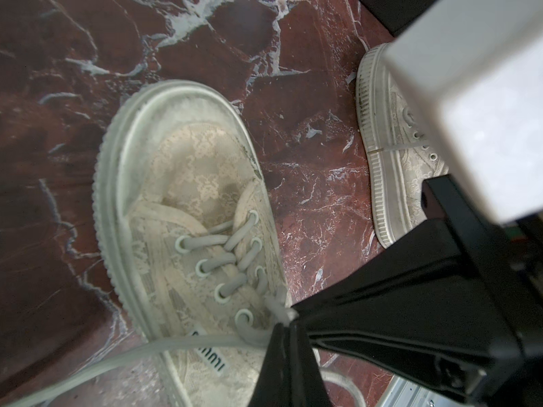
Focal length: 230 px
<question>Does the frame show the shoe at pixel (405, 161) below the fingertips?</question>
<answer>No.</answer>
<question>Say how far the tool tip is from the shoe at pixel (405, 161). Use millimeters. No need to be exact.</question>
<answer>238 millimeters.</answer>
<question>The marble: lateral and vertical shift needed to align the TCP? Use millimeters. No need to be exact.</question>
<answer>132 millimeters left; 98 millimeters up.</answer>
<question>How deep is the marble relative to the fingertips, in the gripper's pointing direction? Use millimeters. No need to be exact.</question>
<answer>90 millimeters.</answer>
